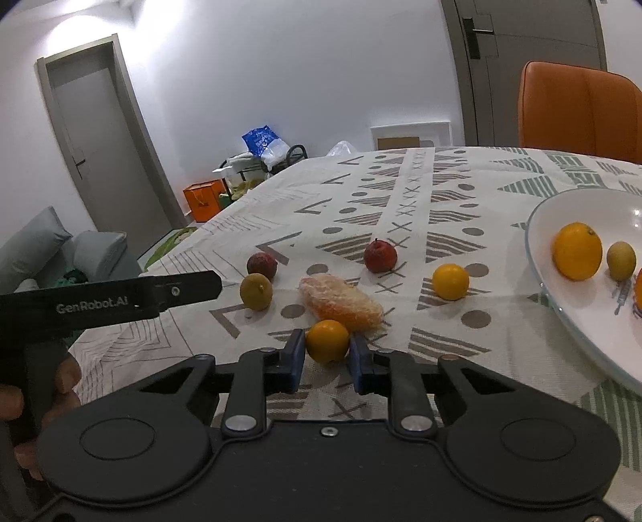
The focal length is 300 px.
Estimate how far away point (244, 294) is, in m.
0.223
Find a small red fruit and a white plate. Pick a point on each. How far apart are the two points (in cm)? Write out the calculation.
Small red fruit: pixel (380, 256), depth ≈ 22.2 cm
White plate: pixel (578, 300), depth ≈ 14.3 cm
Difference across the image ≈ 12.6 cm
Depth difference = 22.2 - 14.3 = 7.9 cm
Total distance = sqrt(difference across the image^2 + depth difference^2) = sqrt(12.6^2 + 7.9^2) = 14.9 cm
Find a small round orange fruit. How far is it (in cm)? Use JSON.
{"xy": [576, 243], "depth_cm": 14.4}
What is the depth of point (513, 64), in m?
1.059
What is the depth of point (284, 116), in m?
1.811
